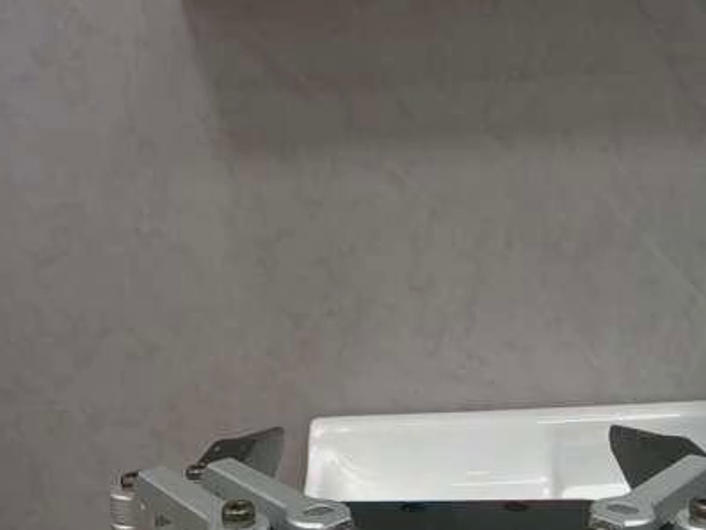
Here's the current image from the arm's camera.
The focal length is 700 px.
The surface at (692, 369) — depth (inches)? 24.1 inches
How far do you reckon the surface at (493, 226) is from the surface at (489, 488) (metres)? 0.226 metres
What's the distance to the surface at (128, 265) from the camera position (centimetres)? 61.8 centimetres
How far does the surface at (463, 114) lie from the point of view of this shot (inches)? 22.2 inches
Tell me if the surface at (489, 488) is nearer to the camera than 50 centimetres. no
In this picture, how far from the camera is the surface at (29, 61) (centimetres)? 57.8 centimetres
